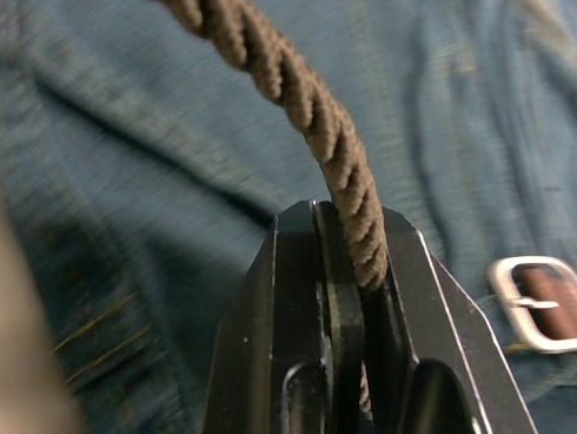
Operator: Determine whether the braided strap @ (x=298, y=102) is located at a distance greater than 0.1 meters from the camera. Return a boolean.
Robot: False
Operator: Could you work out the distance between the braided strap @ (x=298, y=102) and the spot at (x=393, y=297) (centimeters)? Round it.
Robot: They're about 3 centimeters apart.
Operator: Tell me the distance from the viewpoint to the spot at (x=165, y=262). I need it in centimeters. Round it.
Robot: The spot at (x=165, y=262) sits about 12 centimeters away.
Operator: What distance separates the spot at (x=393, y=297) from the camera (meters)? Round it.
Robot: Approximately 0.06 meters.
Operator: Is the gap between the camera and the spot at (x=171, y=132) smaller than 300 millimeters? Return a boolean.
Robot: True
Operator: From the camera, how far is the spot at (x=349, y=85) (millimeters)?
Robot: Roughly 196 millimeters.
